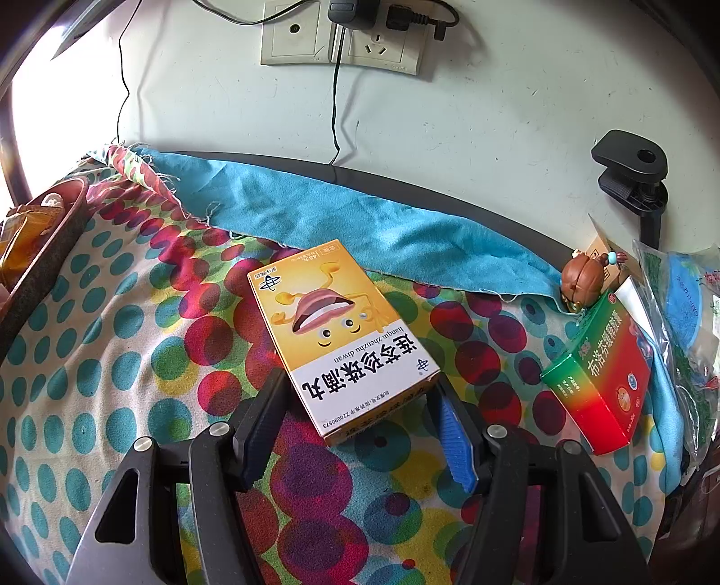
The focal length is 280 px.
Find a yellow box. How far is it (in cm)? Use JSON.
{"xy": [353, 362], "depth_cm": 10.1}
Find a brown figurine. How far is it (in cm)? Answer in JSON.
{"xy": [583, 275], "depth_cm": 15.9}
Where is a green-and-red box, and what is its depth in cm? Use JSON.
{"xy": [578, 376], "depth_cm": 11.1}
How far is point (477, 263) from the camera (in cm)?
19.1
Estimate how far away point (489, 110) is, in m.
0.192
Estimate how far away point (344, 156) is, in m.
0.276
